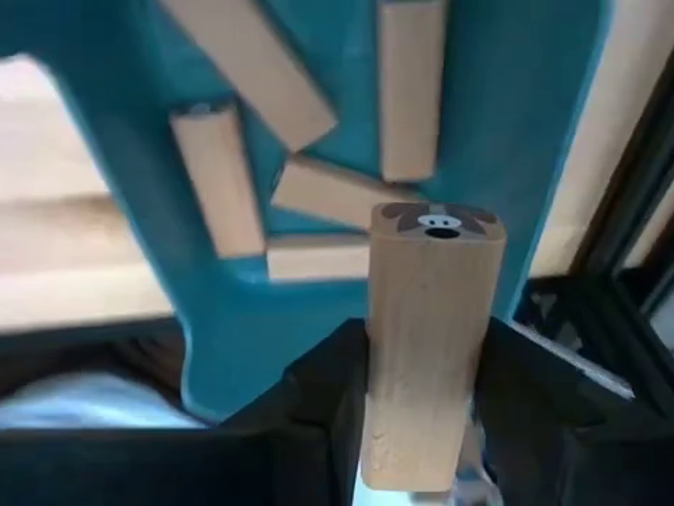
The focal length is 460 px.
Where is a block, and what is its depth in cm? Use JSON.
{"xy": [437, 243], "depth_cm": 8.0}
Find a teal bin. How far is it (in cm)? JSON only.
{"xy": [131, 70], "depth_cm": 15.5}
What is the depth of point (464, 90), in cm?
17.9
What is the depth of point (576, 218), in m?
0.27
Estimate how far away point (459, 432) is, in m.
0.10
